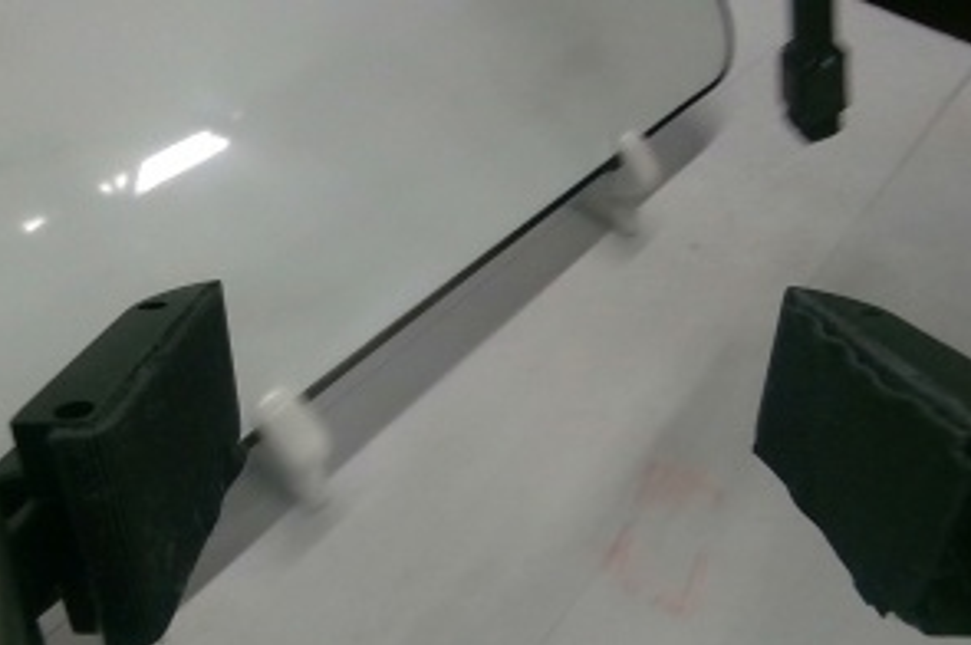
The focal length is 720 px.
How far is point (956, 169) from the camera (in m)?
0.359
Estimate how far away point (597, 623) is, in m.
0.192
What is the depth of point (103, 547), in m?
0.073
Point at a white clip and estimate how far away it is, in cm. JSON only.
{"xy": [294, 436], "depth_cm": 17.6}
